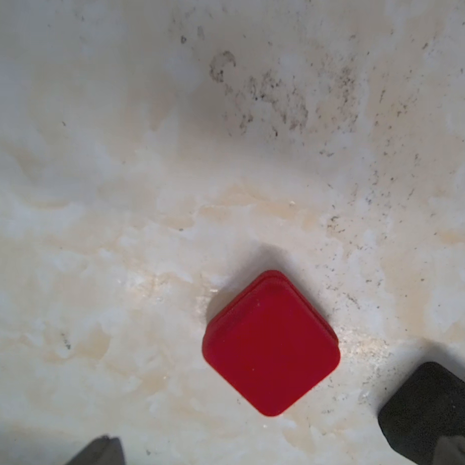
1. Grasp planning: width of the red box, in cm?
5.5 centimetres
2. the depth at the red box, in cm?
16.5 centimetres
